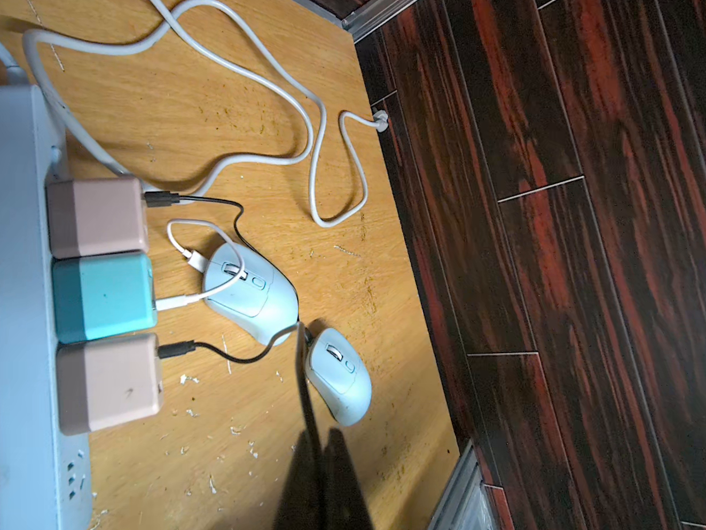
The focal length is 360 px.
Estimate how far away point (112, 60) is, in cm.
28.0
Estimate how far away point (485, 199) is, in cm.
56.5
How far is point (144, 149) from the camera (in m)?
0.286
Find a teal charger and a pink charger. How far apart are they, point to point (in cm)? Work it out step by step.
Teal charger: pixel (102, 297), depth ≈ 18.5 cm
Pink charger: pixel (110, 383), depth ≈ 18.1 cm
Difference across the image ≈ 4.1 cm
Depth difference = 18.5 - 18.1 = 0.4 cm
Total distance = sqrt(difference across the image^2 + depth difference^2) = sqrt(4.1^2 + 0.4^2) = 4.1 cm
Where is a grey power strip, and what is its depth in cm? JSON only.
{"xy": [15, 250], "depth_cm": 17.4}
